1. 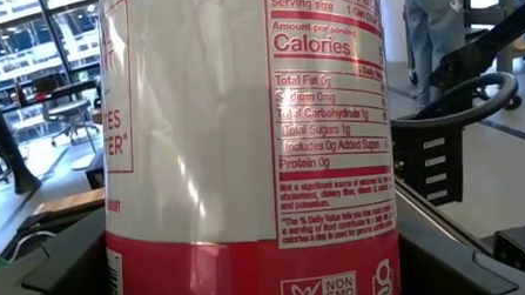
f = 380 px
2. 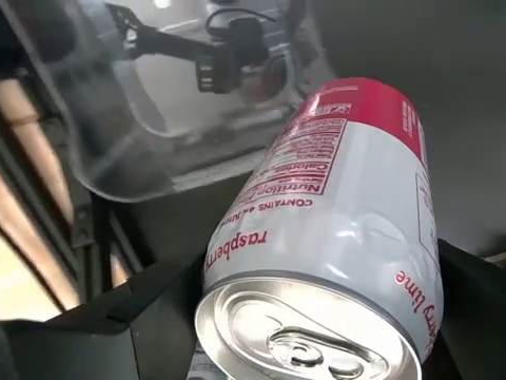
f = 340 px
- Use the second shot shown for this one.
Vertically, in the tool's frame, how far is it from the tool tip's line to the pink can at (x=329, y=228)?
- Up: 24 millimeters
